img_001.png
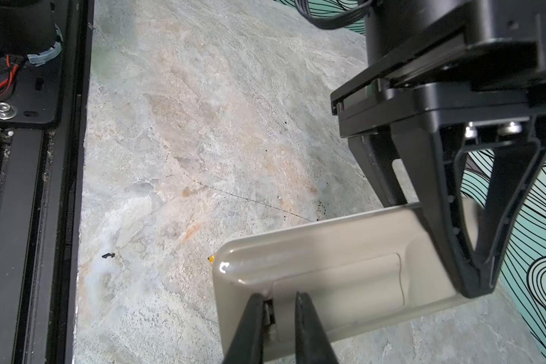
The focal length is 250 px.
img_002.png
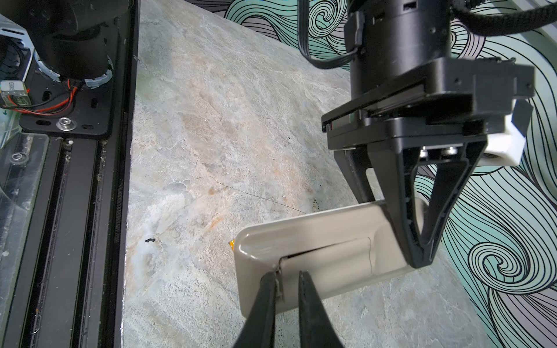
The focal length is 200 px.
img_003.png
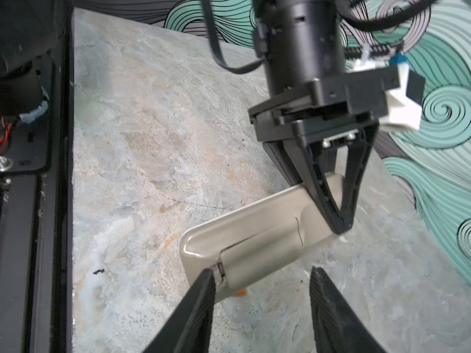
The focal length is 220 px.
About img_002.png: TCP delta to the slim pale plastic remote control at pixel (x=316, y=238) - 2 centimeters right, 1 centimeter up, 2 centimeters forward
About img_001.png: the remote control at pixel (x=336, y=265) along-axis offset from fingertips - 1 centimeter
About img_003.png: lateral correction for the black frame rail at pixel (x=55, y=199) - Left
